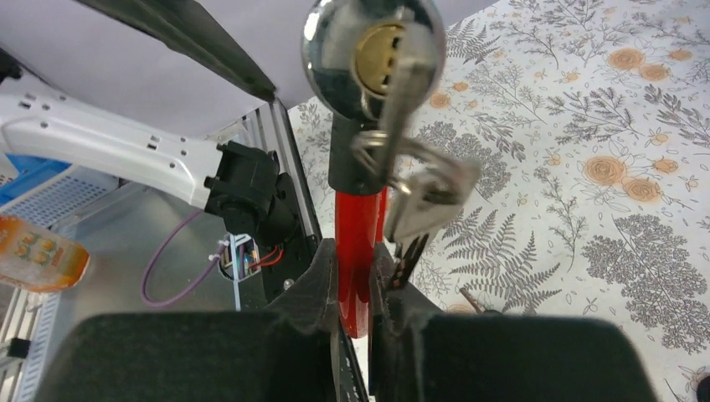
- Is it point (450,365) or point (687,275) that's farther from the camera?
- point (687,275)
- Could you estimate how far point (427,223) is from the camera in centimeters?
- about 7.7 cm
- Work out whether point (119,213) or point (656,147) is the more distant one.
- point (119,213)
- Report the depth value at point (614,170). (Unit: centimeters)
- about 39.7 cm
